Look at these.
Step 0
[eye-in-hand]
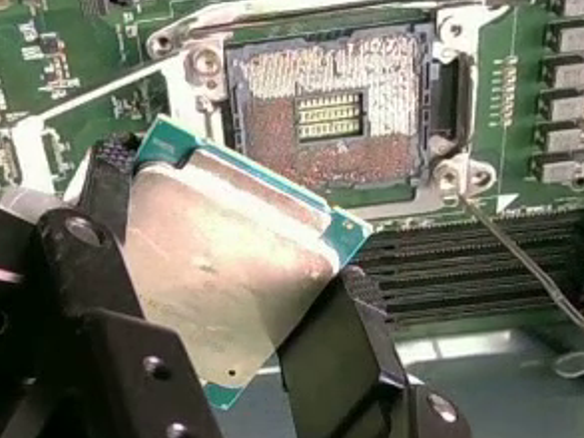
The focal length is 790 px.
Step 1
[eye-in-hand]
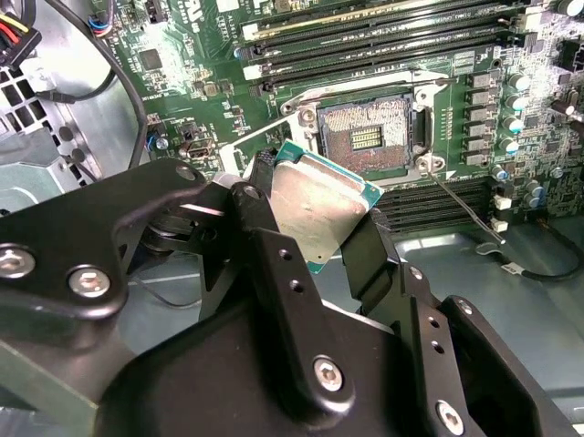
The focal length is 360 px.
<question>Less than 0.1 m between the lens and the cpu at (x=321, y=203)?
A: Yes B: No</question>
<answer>B</answer>
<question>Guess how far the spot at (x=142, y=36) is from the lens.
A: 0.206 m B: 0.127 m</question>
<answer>A</answer>
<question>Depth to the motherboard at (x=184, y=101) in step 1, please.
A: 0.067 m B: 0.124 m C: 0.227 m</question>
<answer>C</answer>
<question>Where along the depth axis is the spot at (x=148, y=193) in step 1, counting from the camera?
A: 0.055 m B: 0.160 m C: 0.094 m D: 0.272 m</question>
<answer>C</answer>
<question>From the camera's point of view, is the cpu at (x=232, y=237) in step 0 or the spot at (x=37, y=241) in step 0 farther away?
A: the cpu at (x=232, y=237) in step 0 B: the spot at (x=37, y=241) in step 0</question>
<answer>A</answer>
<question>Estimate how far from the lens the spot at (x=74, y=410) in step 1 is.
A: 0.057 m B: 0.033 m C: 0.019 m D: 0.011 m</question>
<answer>A</answer>
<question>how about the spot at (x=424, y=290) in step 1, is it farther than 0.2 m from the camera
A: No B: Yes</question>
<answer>A</answer>
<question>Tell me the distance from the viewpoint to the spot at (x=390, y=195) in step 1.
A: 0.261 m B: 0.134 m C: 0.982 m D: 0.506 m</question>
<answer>A</answer>
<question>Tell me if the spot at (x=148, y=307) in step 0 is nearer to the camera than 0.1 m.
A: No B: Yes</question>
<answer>A</answer>
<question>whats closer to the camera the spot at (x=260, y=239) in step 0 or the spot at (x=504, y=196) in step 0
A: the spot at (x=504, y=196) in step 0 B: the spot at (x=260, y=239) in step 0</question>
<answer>B</answer>
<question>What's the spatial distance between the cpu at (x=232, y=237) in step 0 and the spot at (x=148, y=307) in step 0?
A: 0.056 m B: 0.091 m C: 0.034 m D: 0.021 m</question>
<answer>D</answer>
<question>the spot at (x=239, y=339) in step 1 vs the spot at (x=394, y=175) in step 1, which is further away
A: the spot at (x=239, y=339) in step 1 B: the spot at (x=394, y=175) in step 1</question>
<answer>B</answer>
